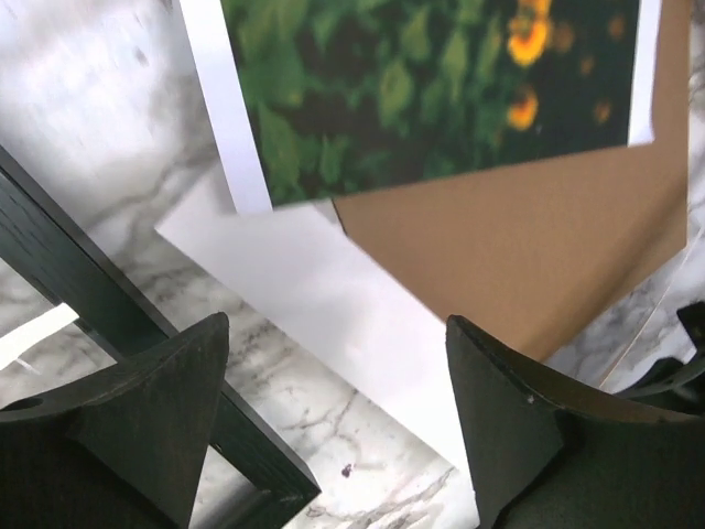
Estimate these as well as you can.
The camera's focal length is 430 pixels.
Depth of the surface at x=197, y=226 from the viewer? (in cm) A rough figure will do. 20 centimeters
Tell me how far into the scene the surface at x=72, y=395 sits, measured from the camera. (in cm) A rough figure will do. 8 centimeters
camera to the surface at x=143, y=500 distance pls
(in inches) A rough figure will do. 3 inches
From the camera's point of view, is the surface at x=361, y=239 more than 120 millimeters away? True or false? true
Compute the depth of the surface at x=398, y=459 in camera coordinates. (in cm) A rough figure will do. 30 centimeters
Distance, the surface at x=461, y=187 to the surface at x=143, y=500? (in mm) 224 millimeters
